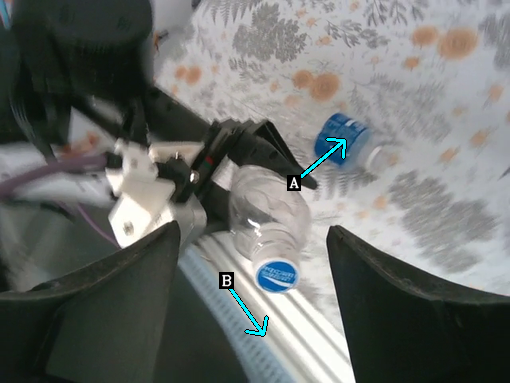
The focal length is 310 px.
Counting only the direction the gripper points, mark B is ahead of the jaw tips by 5.3 cm.
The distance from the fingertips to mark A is 26.8 cm.
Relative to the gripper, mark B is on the right.
